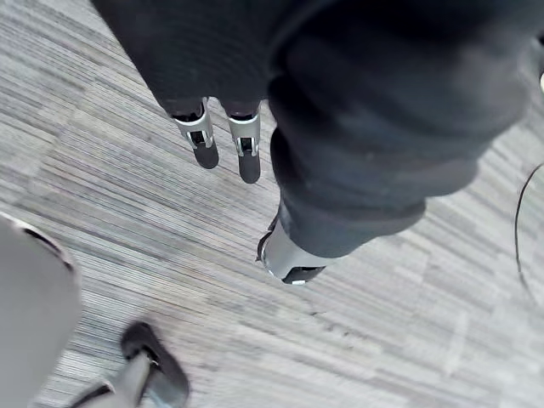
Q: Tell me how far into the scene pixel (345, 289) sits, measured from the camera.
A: 25.2 in
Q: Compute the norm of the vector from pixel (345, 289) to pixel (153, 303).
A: 17.1 in
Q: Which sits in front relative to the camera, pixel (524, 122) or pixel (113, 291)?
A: pixel (113, 291)
